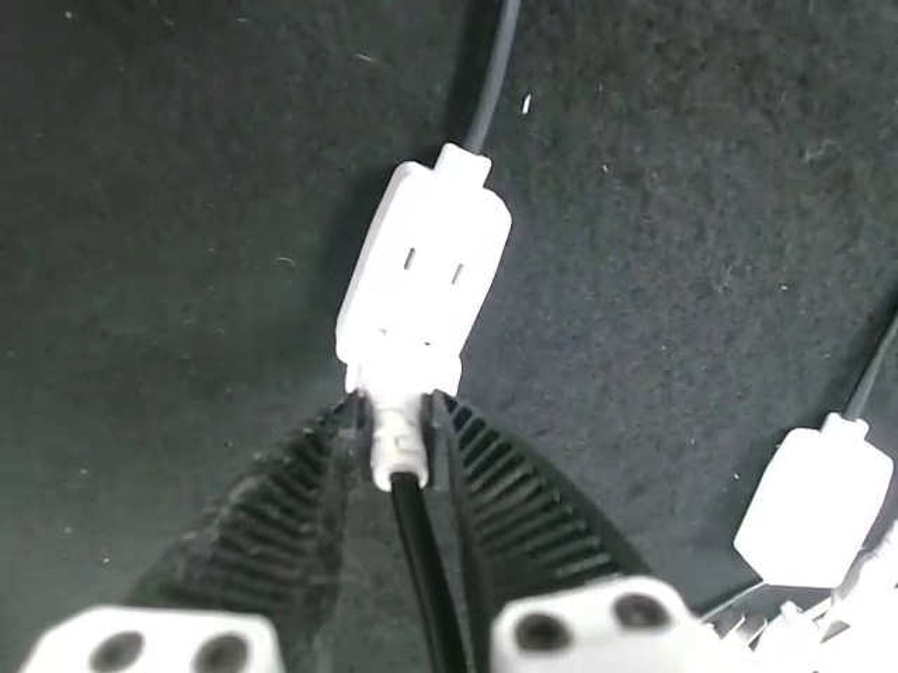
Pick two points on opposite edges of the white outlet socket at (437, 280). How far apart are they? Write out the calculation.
Physical size ≈ 3.1 cm
Edge pixels: (362, 253), (484, 297)
Size in the image = √((484 − 362)² + (297 − 253)²) = 130 px
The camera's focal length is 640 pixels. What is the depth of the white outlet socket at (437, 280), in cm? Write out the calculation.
Distance from the camera = focal length × physical size / size in the image = 640 × 3.1 / 130 = 15.3 cm
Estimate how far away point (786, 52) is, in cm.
15.1
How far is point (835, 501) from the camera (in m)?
0.192
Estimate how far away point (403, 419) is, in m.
0.130
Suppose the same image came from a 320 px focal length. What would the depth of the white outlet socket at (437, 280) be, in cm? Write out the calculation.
Distance from the camera = focal length × physical size / size in the image = 320 × 3.1 / 130 = 7.6 cm
